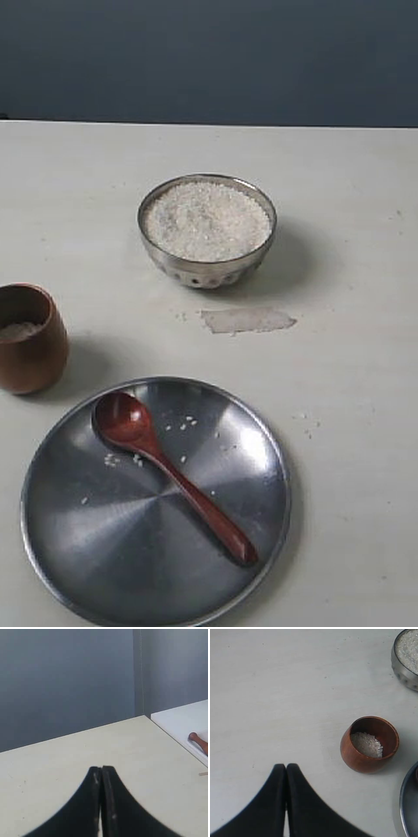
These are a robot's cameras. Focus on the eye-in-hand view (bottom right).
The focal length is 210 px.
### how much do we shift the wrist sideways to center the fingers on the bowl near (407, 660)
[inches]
8.6 right

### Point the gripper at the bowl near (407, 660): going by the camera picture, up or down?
up

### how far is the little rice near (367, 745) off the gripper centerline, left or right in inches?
5.3 right

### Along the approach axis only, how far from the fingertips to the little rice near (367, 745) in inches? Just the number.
8.4

